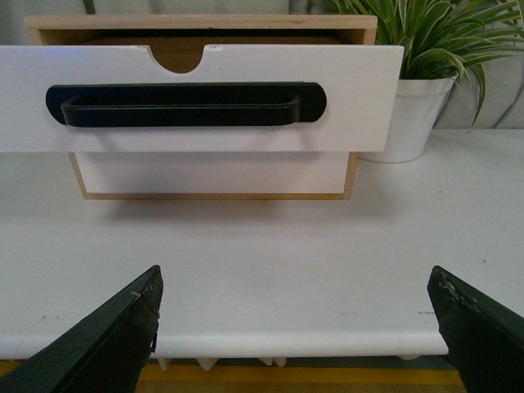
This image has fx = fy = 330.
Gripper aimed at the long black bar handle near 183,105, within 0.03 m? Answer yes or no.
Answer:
no
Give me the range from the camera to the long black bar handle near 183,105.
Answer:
0.228 m
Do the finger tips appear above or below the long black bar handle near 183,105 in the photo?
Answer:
below
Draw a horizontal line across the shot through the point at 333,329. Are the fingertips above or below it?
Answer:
above
